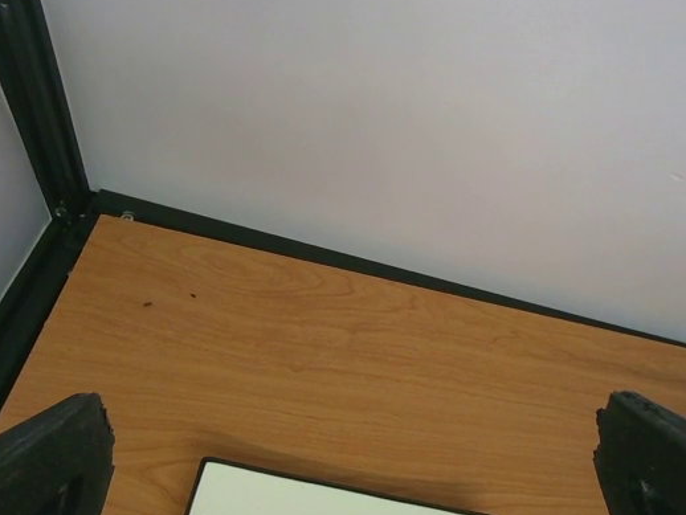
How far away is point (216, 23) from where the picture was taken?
33.0cm

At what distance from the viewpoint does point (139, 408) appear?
0.384 m

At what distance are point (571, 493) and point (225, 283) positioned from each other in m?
0.335

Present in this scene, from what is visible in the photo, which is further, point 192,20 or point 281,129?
point 281,129

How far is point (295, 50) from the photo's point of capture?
33.8cm

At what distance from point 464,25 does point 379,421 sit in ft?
0.977

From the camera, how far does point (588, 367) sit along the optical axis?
497mm

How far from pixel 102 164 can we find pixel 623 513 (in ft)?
1.576

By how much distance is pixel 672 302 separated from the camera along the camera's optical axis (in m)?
0.503

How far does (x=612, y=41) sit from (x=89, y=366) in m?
0.418

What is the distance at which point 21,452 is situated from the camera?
7.2 centimetres

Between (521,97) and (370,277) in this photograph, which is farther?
(370,277)

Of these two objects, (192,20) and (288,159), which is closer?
(192,20)

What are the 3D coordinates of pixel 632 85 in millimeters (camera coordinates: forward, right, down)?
(320, 183, -109)

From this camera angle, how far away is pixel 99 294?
0.422 metres

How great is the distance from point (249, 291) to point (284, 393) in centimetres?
9.4

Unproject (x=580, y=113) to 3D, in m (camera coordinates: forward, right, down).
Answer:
(0.343, 0.160, -0.097)

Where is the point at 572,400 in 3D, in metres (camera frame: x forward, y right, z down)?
(0.473, 0.209, 0.130)

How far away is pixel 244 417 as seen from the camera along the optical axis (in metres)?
0.398

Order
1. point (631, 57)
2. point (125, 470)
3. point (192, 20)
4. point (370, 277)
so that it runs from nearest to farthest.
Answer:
1. point (631, 57)
2. point (192, 20)
3. point (125, 470)
4. point (370, 277)

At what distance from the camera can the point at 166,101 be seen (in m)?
0.393

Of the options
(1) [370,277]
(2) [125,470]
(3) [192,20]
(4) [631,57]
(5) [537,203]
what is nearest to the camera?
(4) [631,57]

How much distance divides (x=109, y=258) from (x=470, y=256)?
0.325 meters
